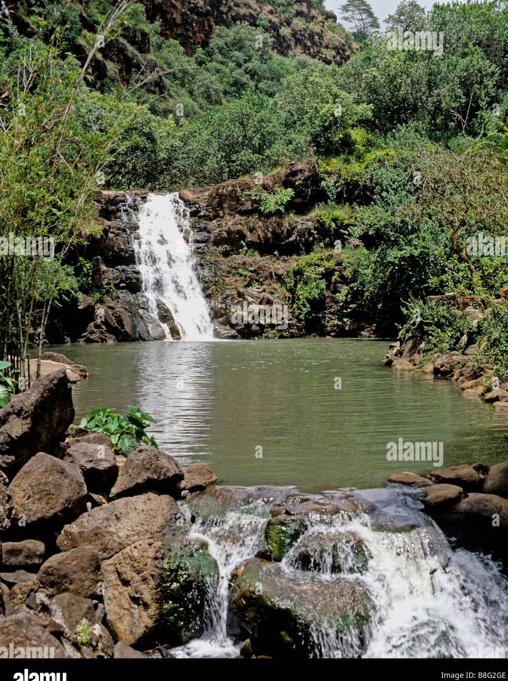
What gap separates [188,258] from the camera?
3238 cm

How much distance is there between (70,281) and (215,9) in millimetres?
59076

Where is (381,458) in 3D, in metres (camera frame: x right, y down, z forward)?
(1.83, 1.69, 8.12)

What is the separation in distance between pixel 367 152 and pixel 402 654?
3521cm

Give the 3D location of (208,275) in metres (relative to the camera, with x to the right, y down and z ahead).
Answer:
(-2.57, -3.69, 32.12)

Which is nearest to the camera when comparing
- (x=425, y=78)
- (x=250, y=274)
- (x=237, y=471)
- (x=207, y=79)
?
(x=237, y=471)

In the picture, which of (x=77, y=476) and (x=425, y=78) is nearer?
(x=77, y=476)

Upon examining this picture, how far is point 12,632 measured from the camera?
4054mm

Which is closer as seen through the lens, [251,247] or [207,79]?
[251,247]

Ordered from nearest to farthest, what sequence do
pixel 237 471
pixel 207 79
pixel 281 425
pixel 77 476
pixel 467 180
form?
pixel 77 476, pixel 237 471, pixel 281 425, pixel 467 180, pixel 207 79

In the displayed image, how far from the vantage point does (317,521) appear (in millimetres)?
6003

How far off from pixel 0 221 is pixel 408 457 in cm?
642

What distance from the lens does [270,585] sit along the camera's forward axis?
5.30m

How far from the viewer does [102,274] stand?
98.3ft

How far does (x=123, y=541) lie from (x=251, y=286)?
27.0 metres

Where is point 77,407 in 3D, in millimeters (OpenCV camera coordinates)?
(-3531, 1333, 11365)

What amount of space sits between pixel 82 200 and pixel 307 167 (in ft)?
90.4

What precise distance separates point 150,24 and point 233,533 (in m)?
66.4

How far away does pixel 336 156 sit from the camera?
36.8m

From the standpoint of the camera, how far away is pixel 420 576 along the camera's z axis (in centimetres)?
559

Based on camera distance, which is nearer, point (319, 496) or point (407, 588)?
point (407, 588)

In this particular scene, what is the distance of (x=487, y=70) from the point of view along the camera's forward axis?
38825mm

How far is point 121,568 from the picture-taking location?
5578 mm
